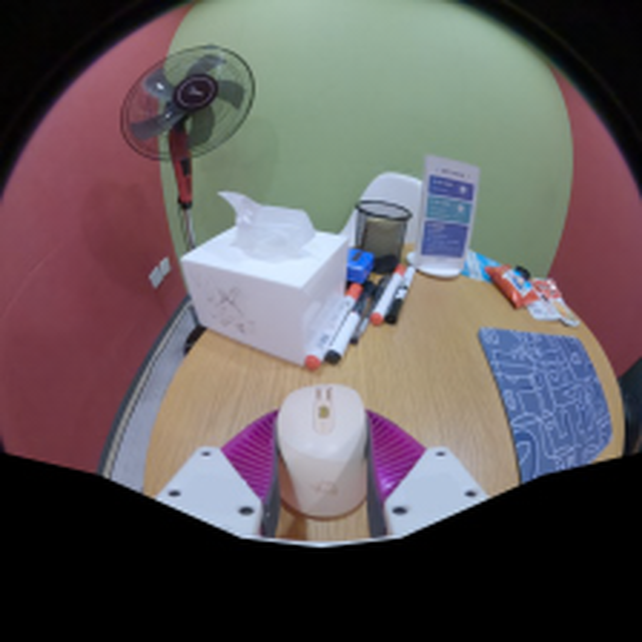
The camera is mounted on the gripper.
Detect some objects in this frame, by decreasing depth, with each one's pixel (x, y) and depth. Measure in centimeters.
- white chair: [405, 190], 74.2 cm
- red snack packet: [514, 288], 34.3 cm
- black mesh pen holder: [382, 224], 33.6 cm
- blue whiteboard eraser: [359, 262], 33.4 cm
- whiteboard marker: [394, 313], 29.6 cm
- whiteboard marker: [379, 313], 28.9 cm
- whiteboard marker: [351, 322], 27.3 cm
- whiteboard marker: [319, 348], 24.8 cm
- white tissue box: [279, 308], 20.8 cm

